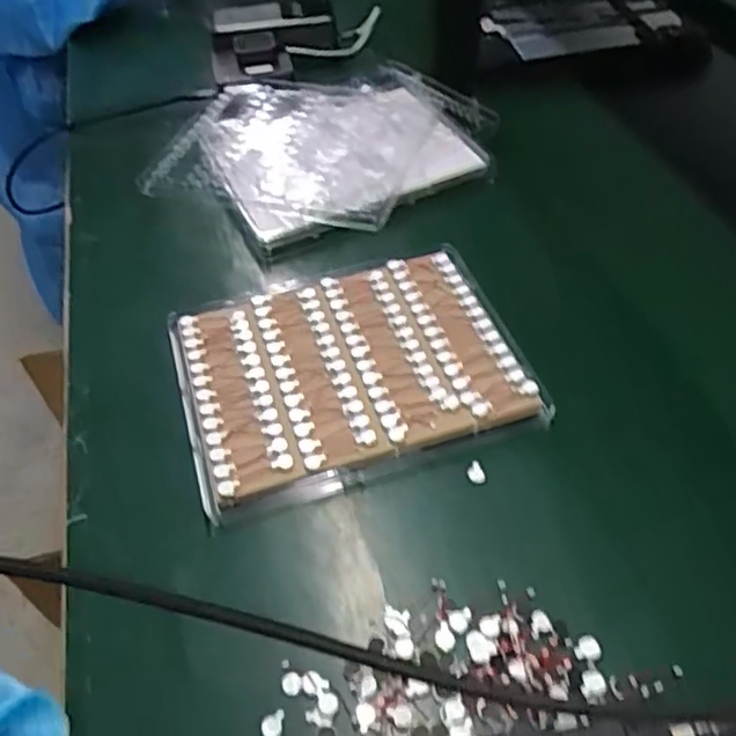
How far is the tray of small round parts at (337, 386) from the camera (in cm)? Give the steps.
Edge pixels: (187, 436), (520, 350)
Real size ≈ 22.3 cm
Size in the image = √((520 - 187)² + (436 - 350)²) = 344 px
Focal length ≈ 720 px
Depth = focal length × real size / size in the image = 720 × 22.3 / 344 = 46.7 cm
